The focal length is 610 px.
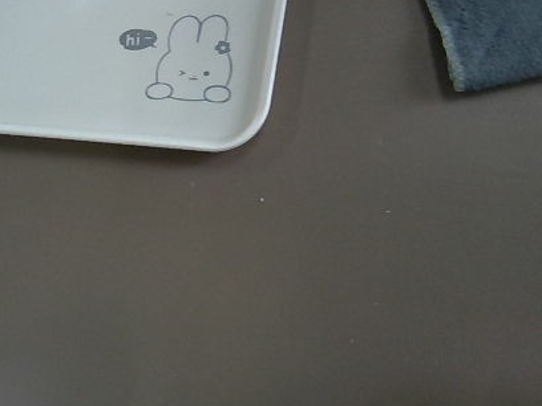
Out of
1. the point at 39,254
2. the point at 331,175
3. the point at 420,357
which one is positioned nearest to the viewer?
the point at 420,357

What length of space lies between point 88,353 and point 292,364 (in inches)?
4.99

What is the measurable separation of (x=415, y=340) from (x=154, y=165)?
0.189 meters

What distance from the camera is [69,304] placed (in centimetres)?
38.7

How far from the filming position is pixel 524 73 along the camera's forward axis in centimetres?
35.5

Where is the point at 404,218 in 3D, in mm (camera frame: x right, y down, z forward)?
(76, 8, 361)

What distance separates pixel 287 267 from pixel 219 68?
0.138 meters

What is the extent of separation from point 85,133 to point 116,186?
1.73 inches

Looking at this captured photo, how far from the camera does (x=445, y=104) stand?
0.370m

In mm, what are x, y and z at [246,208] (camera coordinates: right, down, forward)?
(-15, 4, 379)

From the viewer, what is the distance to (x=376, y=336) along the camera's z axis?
35.0 centimetres

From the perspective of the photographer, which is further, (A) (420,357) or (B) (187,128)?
(B) (187,128)

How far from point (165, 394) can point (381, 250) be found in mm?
152

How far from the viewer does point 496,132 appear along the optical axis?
36.2 centimetres

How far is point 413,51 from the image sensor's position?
1.248ft

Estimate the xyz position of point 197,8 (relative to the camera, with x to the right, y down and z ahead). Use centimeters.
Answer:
(-5.0, -13.4, 41.3)

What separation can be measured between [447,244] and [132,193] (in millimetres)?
194

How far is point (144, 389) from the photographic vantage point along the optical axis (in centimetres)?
36.7

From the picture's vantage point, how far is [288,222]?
1.222ft

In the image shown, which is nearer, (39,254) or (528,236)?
(528,236)

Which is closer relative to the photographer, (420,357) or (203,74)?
(420,357)

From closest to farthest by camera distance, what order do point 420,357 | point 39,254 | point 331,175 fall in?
1. point 420,357
2. point 331,175
3. point 39,254

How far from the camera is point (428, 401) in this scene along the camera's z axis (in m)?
0.339
